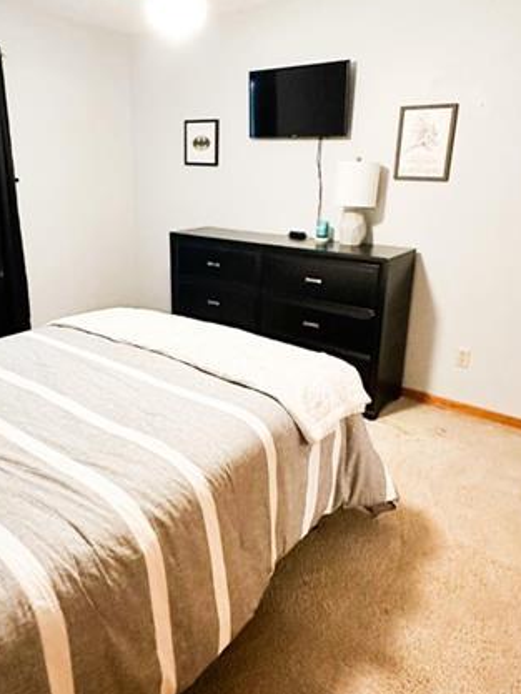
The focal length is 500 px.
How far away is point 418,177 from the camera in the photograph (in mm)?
2958

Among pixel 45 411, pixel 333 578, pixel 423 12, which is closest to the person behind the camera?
pixel 45 411

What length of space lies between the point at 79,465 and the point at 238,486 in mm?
421

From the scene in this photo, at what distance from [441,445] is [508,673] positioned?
4.22 ft

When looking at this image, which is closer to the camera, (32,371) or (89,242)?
(32,371)

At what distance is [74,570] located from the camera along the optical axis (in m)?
1.01

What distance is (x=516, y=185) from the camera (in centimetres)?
271

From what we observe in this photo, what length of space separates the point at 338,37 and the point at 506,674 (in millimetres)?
3166

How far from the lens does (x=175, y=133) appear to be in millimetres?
3836

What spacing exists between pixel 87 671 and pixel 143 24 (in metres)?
3.93

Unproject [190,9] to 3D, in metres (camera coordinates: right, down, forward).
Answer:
(-0.25, -1.21, 1.68)

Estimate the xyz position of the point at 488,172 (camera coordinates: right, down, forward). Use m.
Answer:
(1.21, -0.96, 2.76)

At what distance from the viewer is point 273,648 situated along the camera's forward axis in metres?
1.64

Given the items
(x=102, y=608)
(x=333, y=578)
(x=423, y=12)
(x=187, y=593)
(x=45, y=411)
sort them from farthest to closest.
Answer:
(x=423, y=12), (x=333, y=578), (x=45, y=411), (x=187, y=593), (x=102, y=608)

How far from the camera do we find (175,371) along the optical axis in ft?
5.99

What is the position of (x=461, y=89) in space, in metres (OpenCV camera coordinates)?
(1.08, -1.42, 2.72)

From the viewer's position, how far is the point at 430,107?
2.82 metres

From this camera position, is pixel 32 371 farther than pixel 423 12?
No

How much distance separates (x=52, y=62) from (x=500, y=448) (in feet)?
12.4

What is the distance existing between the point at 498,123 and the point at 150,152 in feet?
8.54

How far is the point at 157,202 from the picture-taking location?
163 inches

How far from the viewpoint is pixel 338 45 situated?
9.82 ft

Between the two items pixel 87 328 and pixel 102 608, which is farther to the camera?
pixel 87 328
